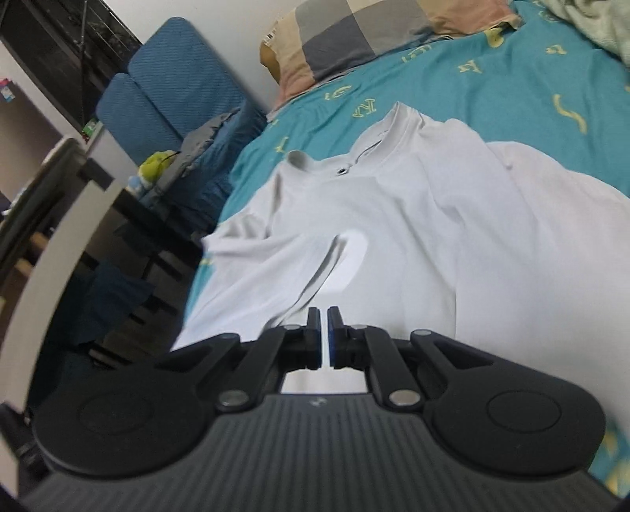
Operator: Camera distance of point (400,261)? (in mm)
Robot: Around 234 mm.
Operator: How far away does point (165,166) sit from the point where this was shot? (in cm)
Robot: Around 101.3 cm.
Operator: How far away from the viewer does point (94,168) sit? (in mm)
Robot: The camera is 572 mm from point (94,168).
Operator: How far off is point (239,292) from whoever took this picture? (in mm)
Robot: Somewhere near 323 mm.
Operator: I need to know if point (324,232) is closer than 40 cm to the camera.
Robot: Yes.
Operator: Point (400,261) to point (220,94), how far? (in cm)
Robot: Estimated: 114.9 cm.
